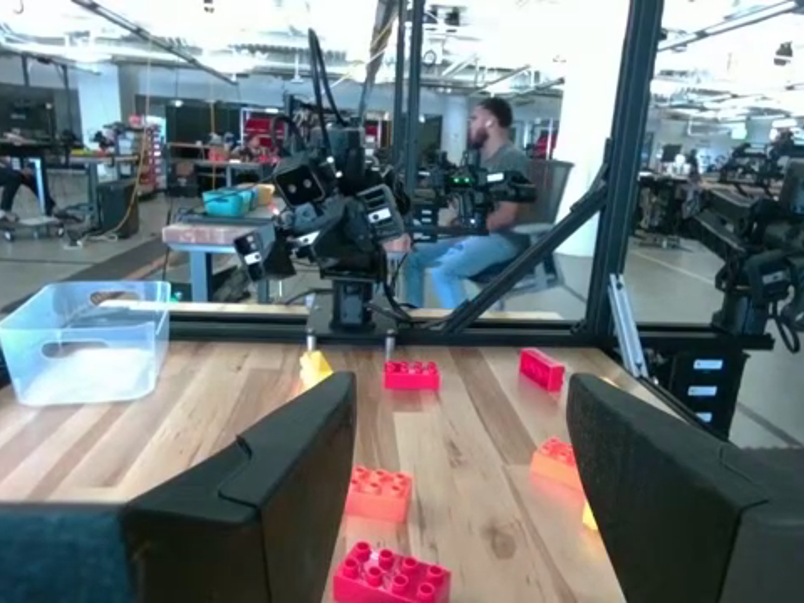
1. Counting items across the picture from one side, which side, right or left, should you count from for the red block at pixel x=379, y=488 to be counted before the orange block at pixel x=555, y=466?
Left.
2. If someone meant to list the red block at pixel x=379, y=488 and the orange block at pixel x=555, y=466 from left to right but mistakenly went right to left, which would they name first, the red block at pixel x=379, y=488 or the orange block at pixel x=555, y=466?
The orange block.
